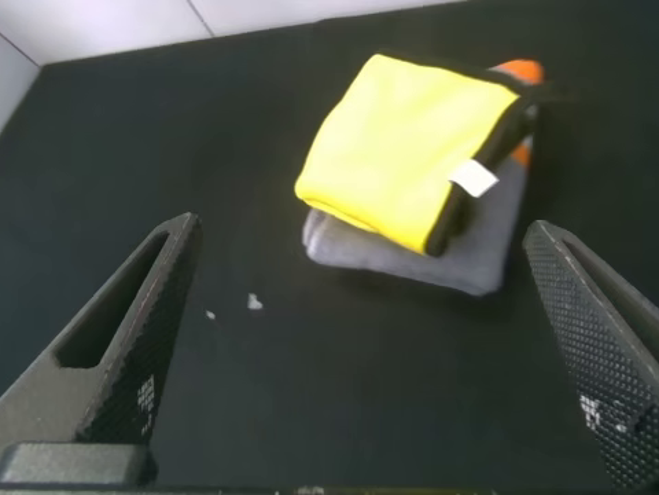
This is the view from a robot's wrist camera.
Prompt: how far away is the yellow towel @ (407,156) from the camera in this shot
A) 12.3 inches
B) 6.1 inches
C) 4.3 inches
D) 8.6 inches
Response: A)

Prompt: How far away from the viewer does the grey towel @ (452,256) sit?
A) 7.7 inches
B) 12.3 inches
C) 19.7 inches
D) 4.8 inches
Response: B)

Prompt: Depth check: which is nearer the camera, the spot at pixel (13,124) or the spot at pixel (423,73)?
A) the spot at pixel (13,124)
B) the spot at pixel (423,73)
Response: B)

Prompt: Check: the spot at pixel (224,30) nearer than 51 inches to camera?
A) Yes
B) No
Response: A)

Prompt: Which one is deeper in the image, the spot at pixel (525,102) or the spot at pixel (559,256)?
A) the spot at pixel (525,102)
B) the spot at pixel (559,256)
Response: A)

Prompt: Of the spot at pixel (385,286) and the spot at pixel (459,215), which is a longer way from the camera?
A) the spot at pixel (459,215)
B) the spot at pixel (385,286)
Response: B)

Prompt: Compute the norm of the vector from the yellow towel @ (407,156) to the grey towel @ (452,256).
A) 1.5 inches
B) 6.1 inches
C) 12.4 inches
D) 3.0 inches
Response: D)

